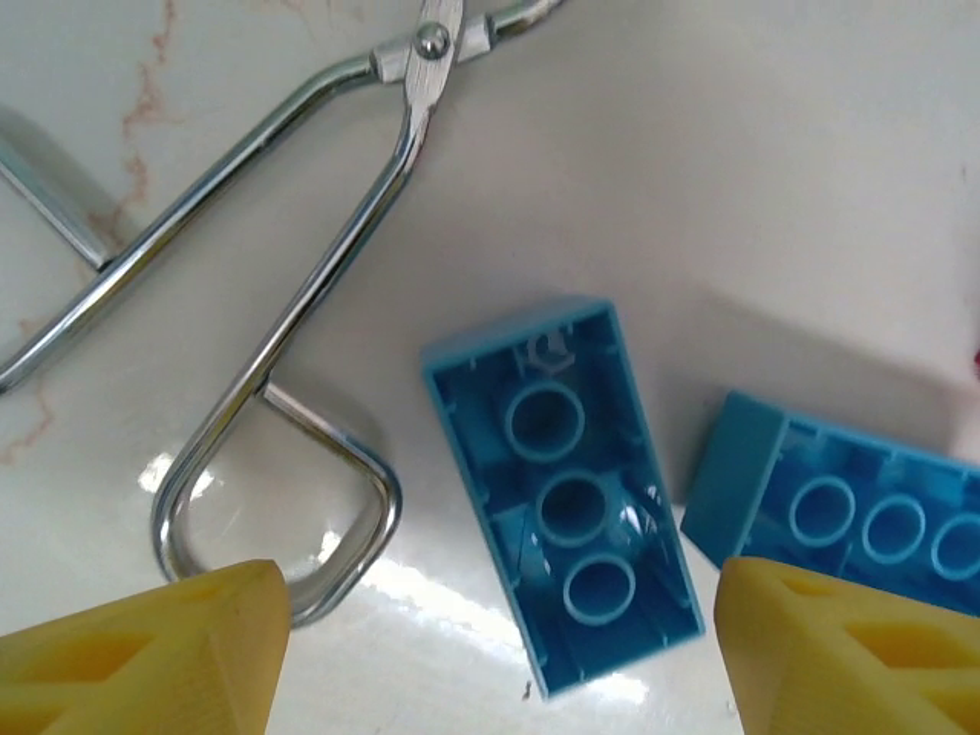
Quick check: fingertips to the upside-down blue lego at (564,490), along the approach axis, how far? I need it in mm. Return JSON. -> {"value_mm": 15}
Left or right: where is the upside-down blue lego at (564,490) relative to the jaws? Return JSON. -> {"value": "right"}
